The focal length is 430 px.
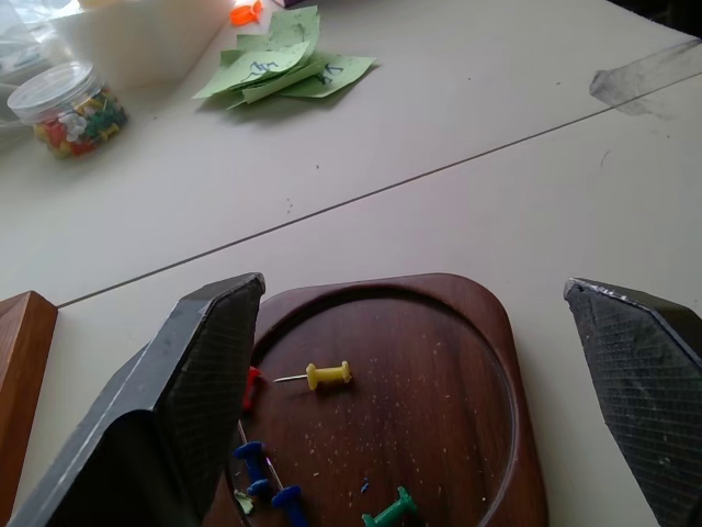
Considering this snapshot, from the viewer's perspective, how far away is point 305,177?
0.763 feet

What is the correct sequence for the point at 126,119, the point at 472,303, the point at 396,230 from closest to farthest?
the point at 472,303, the point at 396,230, the point at 126,119

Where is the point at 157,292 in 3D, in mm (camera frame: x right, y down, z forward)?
(-88, 13, 199)

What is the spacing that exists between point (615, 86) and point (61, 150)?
0.367m

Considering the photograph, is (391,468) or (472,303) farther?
(472,303)

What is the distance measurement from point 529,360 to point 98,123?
0.332 m

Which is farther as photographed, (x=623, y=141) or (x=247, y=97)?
(x=247, y=97)

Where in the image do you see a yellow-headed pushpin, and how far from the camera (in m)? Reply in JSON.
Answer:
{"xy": [326, 377], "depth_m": 0.143}

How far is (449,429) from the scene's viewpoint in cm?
12.5

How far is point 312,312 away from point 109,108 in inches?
10.59

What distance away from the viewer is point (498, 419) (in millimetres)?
122

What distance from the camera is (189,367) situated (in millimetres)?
63

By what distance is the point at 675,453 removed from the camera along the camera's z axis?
0.066 m

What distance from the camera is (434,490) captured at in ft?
0.382

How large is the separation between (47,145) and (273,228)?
0.226m

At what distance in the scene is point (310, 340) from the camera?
0.507ft

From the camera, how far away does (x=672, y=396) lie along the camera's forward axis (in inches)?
2.58

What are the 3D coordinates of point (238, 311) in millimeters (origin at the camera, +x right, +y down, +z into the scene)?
(-21, 9, 83)

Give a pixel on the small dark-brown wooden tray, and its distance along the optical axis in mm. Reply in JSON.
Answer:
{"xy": [439, 384], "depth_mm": 133}
